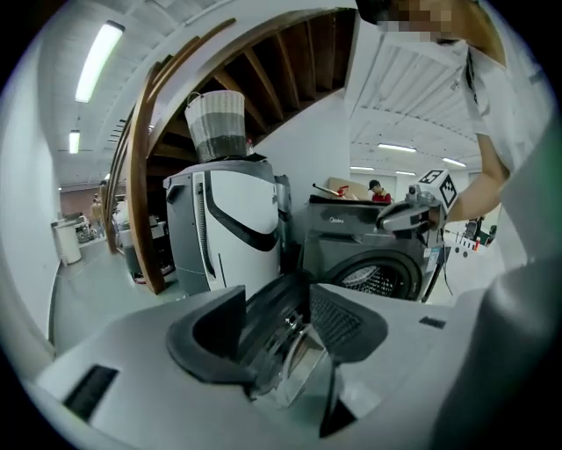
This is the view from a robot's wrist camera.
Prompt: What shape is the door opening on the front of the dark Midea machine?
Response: The door opening is round.

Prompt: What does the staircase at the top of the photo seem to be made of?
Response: Brown wood

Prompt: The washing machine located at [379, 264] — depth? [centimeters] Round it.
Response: 41 cm.

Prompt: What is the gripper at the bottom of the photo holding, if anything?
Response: Nothing

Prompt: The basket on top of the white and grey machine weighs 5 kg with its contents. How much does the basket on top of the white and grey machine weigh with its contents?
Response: It weighs 5 kg with its contents.

